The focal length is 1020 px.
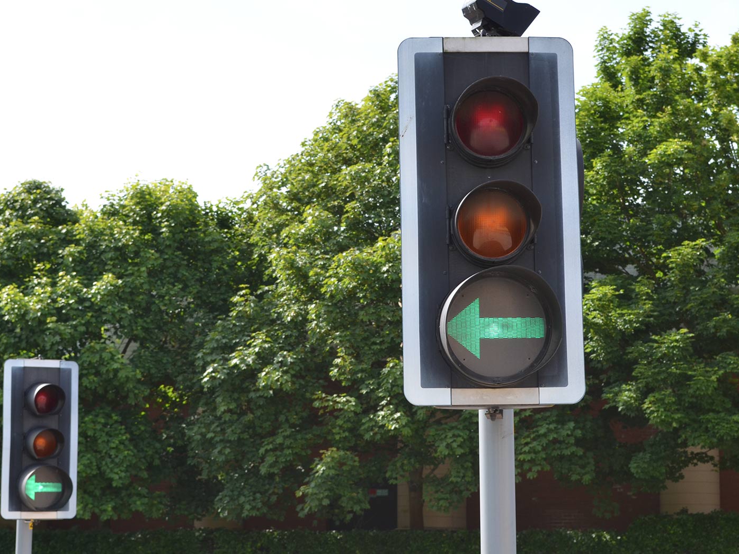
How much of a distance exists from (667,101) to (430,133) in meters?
20.3

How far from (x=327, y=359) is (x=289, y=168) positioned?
5253 millimetres

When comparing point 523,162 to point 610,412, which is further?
point 610,412

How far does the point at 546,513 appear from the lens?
27.7 metres

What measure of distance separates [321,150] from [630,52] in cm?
767

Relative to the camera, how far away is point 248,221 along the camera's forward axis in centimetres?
2698

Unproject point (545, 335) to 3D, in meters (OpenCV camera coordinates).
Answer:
(0.48, 0.16, 2.80)

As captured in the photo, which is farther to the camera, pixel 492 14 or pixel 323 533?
pixel 323 533

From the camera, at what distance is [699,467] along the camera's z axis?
25156 millimetres

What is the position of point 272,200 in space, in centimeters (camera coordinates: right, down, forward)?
(-242, -189, 2532)

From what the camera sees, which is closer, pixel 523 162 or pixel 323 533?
pixel 523 162

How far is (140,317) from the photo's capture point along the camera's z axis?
24428mm

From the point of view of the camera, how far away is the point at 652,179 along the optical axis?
21555 millimetres

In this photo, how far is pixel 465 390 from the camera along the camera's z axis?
2761 millimetres

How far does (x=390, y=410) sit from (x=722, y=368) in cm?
660

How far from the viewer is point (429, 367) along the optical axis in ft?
9.08

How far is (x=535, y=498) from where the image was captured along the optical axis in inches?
1091

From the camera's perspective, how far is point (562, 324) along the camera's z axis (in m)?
2.78

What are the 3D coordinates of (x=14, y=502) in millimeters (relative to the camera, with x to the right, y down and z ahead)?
(-3187, 2024, 9177)

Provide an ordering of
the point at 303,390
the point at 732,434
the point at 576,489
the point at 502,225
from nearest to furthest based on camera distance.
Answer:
the point at 502,225, the point at 732,434, the point at 303,390, the point at 576,489

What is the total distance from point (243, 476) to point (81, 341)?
4.92 metres

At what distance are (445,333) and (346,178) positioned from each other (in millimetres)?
20495

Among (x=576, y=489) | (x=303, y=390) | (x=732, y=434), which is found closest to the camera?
(x=732, y=434)
